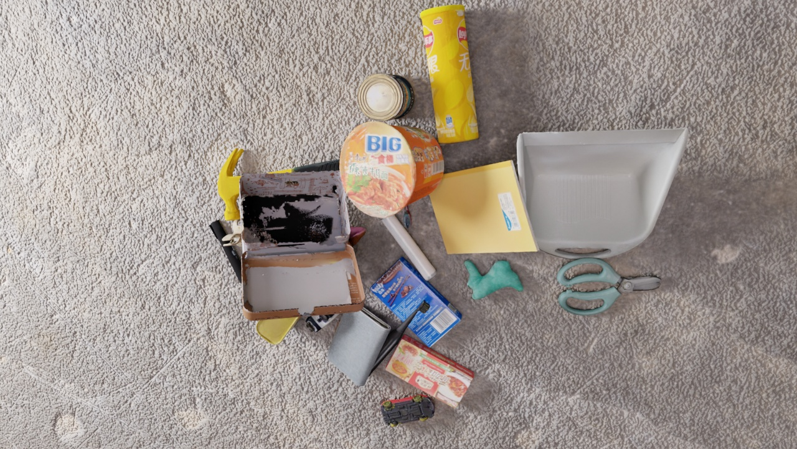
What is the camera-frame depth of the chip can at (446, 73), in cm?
92.7
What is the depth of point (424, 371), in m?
1.064
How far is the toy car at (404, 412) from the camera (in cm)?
110.0
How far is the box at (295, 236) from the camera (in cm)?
91.0
